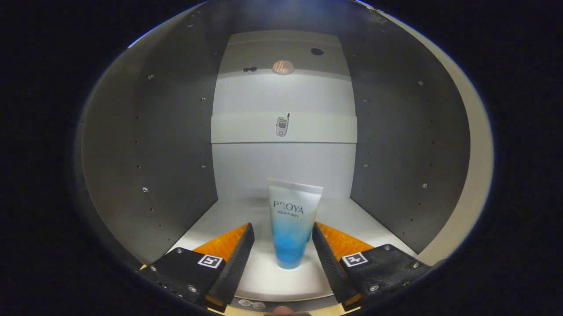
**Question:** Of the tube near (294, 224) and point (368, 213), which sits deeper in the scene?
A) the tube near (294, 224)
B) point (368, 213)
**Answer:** B

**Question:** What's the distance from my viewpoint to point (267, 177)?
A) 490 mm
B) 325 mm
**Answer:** B

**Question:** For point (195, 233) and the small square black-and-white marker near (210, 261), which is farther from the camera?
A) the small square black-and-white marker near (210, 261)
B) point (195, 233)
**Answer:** B

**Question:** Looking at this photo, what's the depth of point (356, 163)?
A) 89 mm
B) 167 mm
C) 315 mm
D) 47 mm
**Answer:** C

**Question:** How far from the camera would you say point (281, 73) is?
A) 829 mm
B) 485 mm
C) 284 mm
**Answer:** C

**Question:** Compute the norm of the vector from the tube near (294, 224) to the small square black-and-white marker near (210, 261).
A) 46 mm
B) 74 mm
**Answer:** B

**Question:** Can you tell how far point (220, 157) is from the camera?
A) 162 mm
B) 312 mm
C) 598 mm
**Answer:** B

